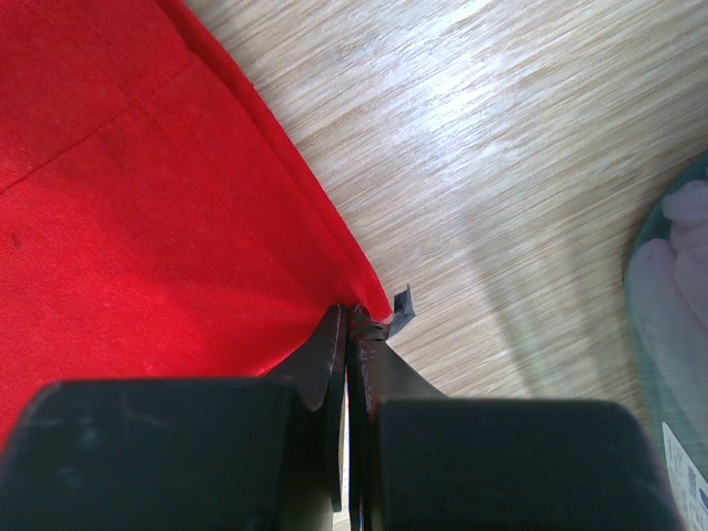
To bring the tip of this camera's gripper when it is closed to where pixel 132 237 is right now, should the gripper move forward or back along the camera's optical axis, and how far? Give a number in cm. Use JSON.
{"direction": "back", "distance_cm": 2.1}

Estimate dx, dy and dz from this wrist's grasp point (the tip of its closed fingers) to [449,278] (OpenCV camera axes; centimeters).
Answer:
(3.6, -1.3, 0.5)

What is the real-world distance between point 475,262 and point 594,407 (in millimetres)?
122

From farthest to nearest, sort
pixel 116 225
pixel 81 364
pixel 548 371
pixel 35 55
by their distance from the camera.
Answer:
pixel 548 371 → pixel 81 364 → pixel 116 225 → pixel 35 55

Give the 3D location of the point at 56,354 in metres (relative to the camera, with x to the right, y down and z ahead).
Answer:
(-0.101, 0.030, 0.145)

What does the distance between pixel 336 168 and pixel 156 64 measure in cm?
5.4

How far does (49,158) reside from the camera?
115 mm

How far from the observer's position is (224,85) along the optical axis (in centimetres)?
11.2

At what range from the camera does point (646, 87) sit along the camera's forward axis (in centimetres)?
12.9

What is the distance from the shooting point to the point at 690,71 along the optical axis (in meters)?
0.128

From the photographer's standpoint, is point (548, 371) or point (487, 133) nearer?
point (487, 133)

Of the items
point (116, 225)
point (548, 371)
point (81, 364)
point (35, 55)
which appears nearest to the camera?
point (35, 55)

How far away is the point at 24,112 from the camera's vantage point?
10.8 centimetres

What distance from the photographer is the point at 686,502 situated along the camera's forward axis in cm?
18.1

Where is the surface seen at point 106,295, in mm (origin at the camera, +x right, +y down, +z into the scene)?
(-79, 10, 137)

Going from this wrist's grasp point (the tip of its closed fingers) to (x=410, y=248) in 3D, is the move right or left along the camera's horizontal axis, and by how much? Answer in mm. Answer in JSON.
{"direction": "right", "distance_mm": 21}

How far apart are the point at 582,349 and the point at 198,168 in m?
0.165

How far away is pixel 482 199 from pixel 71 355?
14.8cm

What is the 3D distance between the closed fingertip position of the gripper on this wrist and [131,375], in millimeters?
80

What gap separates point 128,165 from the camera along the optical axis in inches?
4.65

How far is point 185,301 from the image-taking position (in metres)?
0.140

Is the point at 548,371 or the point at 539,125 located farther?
the point at 548,371

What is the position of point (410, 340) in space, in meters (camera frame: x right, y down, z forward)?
(0.021, 0.029, 0.167)

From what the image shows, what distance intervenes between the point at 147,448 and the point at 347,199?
10.9 cm

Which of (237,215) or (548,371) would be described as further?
(548,371)

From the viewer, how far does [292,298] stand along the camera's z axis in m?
0.142

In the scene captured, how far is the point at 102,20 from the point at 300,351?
91 millimetres
